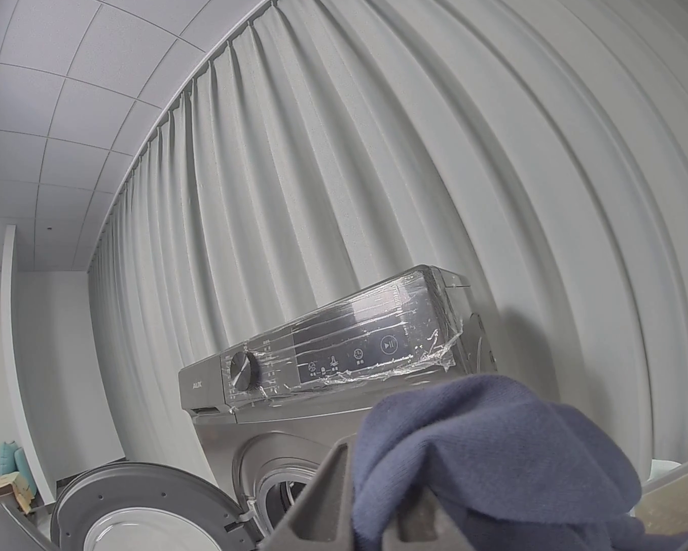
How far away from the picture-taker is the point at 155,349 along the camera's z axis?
1668 mm

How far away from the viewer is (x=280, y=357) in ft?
1.114

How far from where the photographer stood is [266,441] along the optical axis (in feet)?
1.215

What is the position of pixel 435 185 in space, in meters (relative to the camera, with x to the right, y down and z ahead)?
(0.287, -0.289, 0.792)

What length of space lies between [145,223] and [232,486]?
2.130m

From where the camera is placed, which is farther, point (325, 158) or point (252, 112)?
point (252, 112)

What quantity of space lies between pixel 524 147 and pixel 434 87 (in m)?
0.351

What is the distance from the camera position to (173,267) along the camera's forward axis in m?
1.468

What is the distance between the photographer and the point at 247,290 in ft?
3.675

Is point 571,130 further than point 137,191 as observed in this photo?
No

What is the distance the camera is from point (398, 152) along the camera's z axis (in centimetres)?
80.8

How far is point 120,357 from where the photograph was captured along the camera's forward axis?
223.6cm

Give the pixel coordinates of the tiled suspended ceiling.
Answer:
(76,33)

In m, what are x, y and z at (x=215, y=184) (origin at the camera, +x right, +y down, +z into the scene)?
(-0.690, -0.494, 1.323)

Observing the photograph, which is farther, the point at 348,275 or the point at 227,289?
the point at 227,289

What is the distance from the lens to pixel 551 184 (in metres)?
0.611

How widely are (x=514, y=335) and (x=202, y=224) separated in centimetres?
156.0

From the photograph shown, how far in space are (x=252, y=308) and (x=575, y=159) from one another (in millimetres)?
1272
